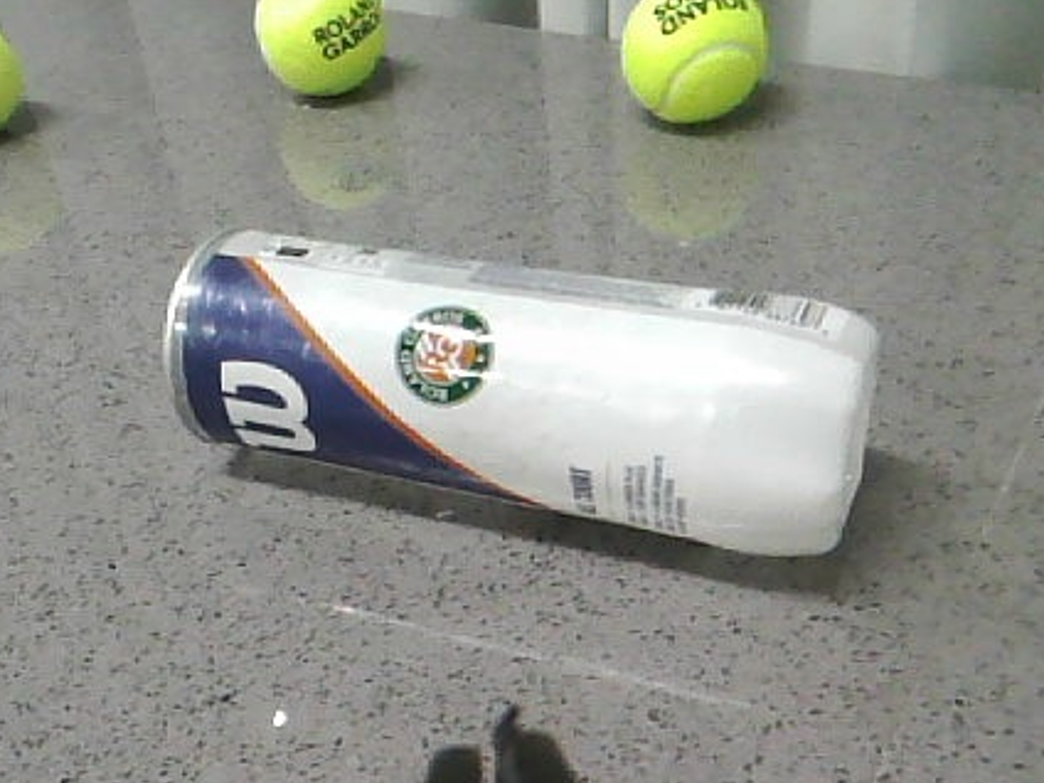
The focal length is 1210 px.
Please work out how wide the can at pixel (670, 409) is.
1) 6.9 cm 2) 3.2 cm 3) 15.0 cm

1

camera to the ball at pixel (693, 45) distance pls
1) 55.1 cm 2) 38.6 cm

1

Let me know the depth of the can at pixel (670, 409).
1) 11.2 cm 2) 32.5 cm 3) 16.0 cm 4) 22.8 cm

2

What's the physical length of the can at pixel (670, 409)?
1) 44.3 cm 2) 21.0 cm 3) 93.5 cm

2

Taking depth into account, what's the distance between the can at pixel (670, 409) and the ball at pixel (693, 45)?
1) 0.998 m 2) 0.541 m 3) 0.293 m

3

